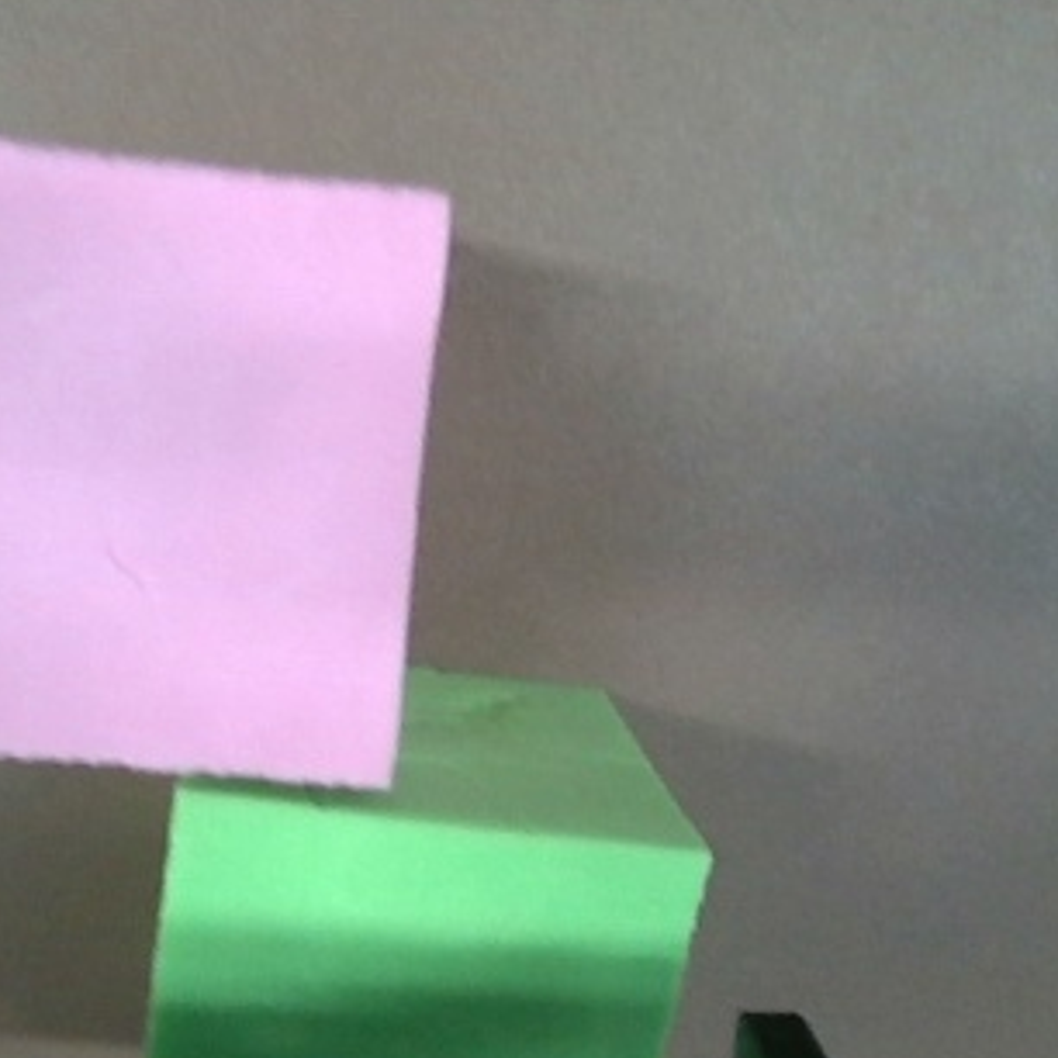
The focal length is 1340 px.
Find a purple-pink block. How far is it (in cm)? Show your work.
Location: (133, 409)
Endpoints: (90, 757), (149, 165)
Apparent span = √((149 − 90)² + (757 − 165)²) = 595 px
Actual span ≈ 5.9 cm
Distance = focal length × actual span / apparent span = 1340 × 5.9 / 595 = 13.3 cm
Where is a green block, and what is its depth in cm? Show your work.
Location: (420, 980)
Endpoints: (156, 950), (671, 1013)
Apparent span = √((671 − 156)² + (1013 − 950)²) = 519 px
Actual span ≈ 5.8 cm
Distance = focal length × actual span / apparent span = 1340 × 5.8 / 519 = 15.0 cm
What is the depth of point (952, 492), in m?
0.20
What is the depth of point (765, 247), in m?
0.19
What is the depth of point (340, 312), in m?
0.13
